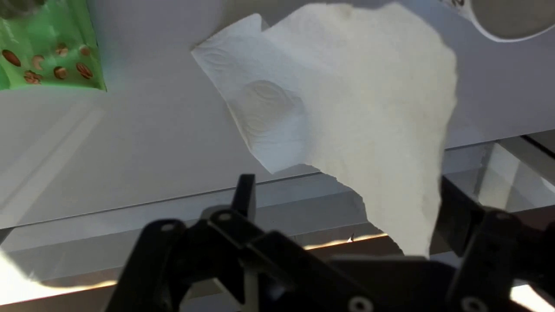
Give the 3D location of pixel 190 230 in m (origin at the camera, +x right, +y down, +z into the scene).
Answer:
(-0.032, 0.027, 0.117)

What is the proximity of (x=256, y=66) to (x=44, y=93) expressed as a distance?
0.683ft

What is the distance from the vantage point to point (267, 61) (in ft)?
1.006

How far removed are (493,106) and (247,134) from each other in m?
0.281

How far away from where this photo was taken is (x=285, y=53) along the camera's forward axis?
29.6 cm

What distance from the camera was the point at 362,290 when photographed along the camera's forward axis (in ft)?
0.239

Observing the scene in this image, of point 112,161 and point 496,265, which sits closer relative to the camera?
point 496,265

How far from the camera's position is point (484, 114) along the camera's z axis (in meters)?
0.369

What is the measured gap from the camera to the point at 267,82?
1.050 feet

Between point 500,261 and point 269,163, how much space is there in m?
0.291

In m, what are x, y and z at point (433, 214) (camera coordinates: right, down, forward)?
(0.074, 0.027, 0.153)

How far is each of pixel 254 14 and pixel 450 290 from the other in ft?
0.876

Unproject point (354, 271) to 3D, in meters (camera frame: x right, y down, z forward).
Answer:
(0.021, 0.033, 0.091)

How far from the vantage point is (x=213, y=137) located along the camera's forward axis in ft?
1.164

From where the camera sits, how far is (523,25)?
0.199 metres

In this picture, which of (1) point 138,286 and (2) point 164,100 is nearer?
(1) point 138,286

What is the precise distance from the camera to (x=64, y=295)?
44.7 cm

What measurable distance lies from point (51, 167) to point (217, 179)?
18.4 cm

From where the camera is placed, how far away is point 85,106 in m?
0.321

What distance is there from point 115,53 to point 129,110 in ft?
0.192

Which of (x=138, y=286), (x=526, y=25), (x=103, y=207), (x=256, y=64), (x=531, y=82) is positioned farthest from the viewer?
(x=103, y=207)

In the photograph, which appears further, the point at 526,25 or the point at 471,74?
the point at 471,74

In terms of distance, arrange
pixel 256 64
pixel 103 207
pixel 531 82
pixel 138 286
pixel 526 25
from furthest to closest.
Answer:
1. pixel 103 207
2. pixel 531 82
3. pixel 256 64
4. pixel 526 25
5. pixel 138 286
